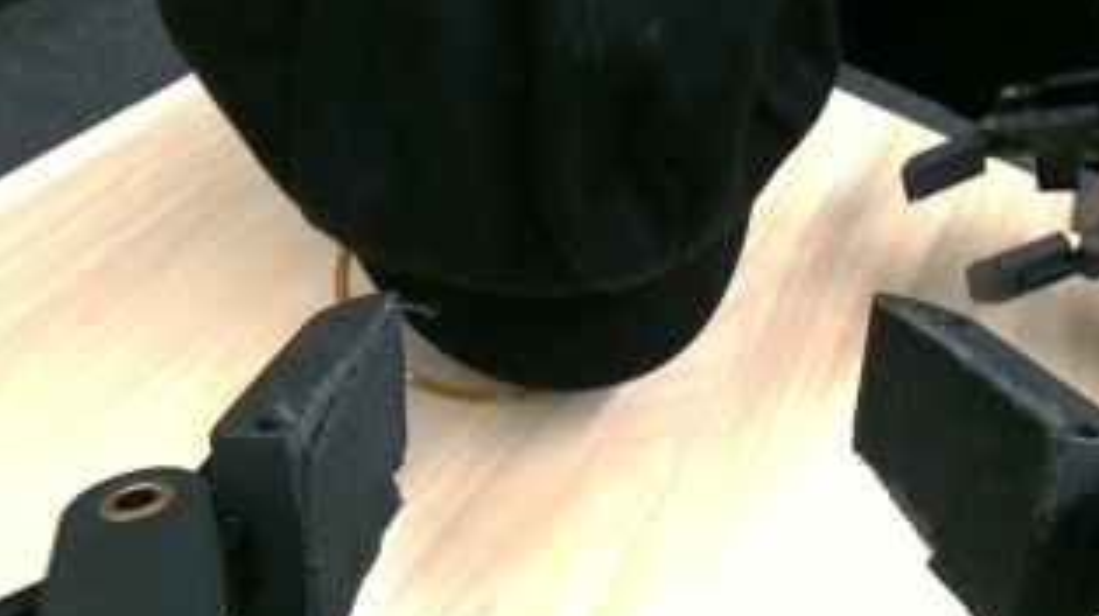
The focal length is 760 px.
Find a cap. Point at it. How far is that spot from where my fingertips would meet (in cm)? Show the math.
Where the fingertips would meet: pixel (636, 341), depth ≈ 11.2 cm
Cap: pixel (509, 103), depth ≈ 19.8 cm
Ahead = object depth − fingertip depth = 19.8 − 11.2 = 8.6 cm
Right of the fingertips ≈ -2.5 cm
Down from the fingertips ≈ -5.7 cm
Distance = √(ahead² + right² + down²) = √(8.6² + (-2.5)² + (-5.7)²) = 10.6 cm
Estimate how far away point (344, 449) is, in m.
0.079
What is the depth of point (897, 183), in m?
0.482
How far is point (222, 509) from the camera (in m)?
0.069
